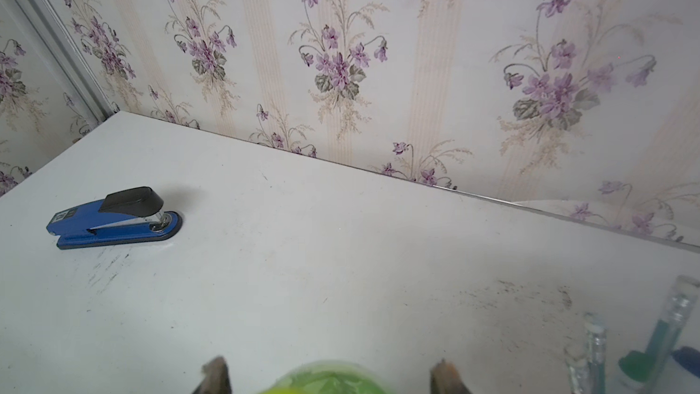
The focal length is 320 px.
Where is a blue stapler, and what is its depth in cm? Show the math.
Pixel: (125, 218)
Opposite edges: (111, 194), (116, 243)
Apparent size = sqrt((116 - 111)**2 + (243 - 194)**2) = 49 px
True size ~ 6.1 cm
Distance from the camera = focal length * true size / apparent size = 320 * 6.1 / 49 = 39.8 cm
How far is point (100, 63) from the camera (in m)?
0.579
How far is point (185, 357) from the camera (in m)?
0.301
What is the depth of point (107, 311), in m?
0.341
